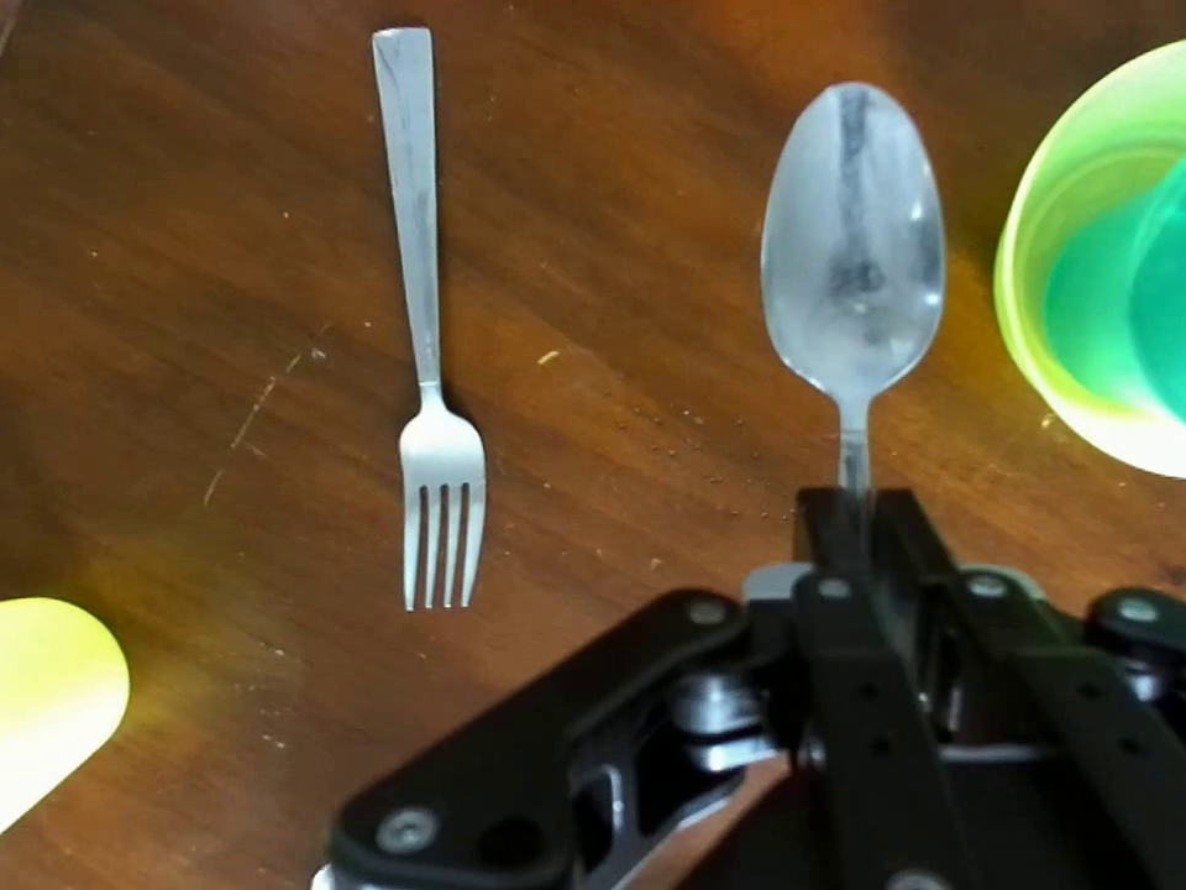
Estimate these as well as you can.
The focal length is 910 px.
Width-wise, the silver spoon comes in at 3.4 centimetres.
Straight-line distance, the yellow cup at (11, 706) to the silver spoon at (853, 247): 26.2 centimetres.
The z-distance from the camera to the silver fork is 29.5 centimetres.
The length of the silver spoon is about 7.6 centimetres.
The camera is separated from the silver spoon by 16.7 centimetres.
